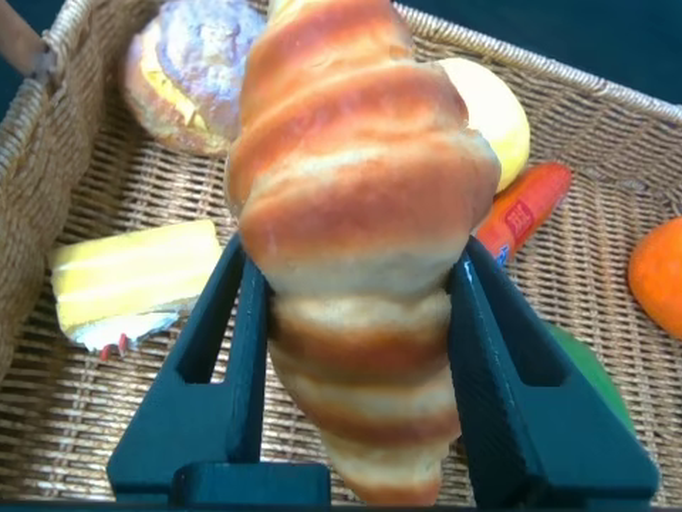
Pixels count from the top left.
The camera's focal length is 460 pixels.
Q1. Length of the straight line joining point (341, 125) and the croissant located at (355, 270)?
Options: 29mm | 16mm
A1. 29mm

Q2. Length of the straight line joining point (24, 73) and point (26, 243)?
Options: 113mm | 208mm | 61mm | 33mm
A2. 61mm

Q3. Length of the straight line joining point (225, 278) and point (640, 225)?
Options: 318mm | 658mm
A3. 318mm

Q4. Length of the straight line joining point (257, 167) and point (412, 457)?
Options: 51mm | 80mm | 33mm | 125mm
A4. 80mm

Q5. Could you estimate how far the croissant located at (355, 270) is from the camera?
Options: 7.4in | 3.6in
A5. 3.6in

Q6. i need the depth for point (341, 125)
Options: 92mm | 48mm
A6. 92mm

